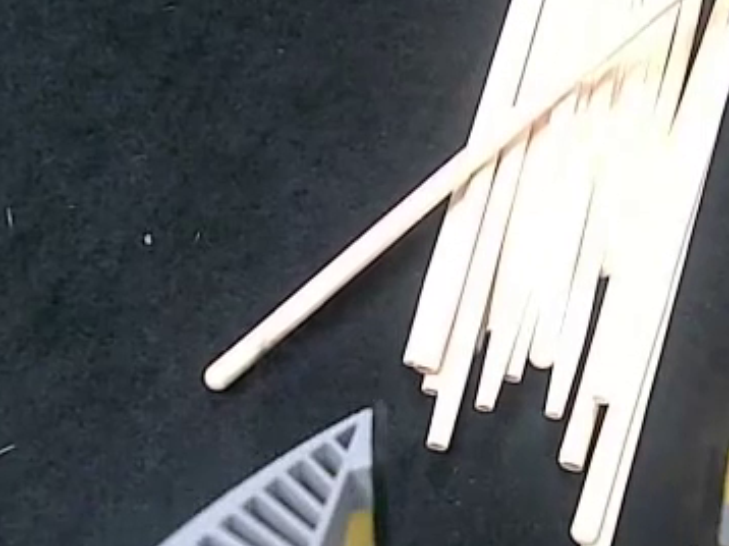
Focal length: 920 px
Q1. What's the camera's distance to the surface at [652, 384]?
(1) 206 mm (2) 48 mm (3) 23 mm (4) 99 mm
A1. (1) 206 mm

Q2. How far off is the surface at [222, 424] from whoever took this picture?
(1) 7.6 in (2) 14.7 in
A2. (1) 7.6 in

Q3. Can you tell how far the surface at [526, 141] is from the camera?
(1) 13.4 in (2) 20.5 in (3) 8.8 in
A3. (3) 8.8 in

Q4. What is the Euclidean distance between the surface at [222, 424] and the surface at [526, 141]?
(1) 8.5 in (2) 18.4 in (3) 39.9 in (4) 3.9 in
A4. (4) 3.9 in

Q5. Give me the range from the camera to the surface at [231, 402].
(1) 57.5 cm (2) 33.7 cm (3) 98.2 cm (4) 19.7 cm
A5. (4) 19.7 cm

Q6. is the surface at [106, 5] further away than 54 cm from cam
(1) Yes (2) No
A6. (2) No

